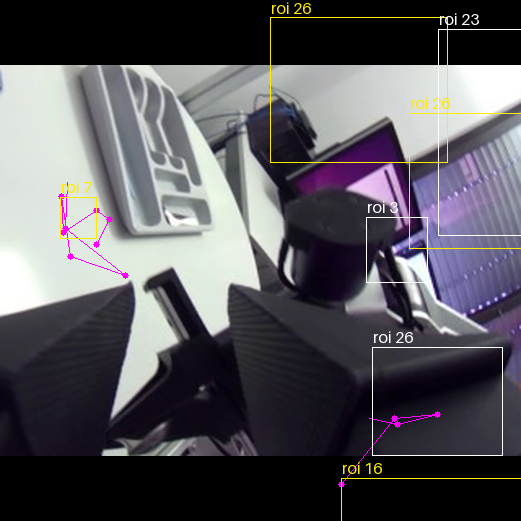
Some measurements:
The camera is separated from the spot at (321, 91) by 2.14 meters.
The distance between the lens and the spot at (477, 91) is 1.88 meters.
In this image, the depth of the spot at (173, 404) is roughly 0.21 meters.
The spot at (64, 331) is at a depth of 0.06 meters.
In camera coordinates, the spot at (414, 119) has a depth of 2.06 meters.
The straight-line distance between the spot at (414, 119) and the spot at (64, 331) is 2.40 meters.
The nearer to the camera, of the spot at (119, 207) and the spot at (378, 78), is the spot at (119, 207).
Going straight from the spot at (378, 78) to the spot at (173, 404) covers 2.32 meters.
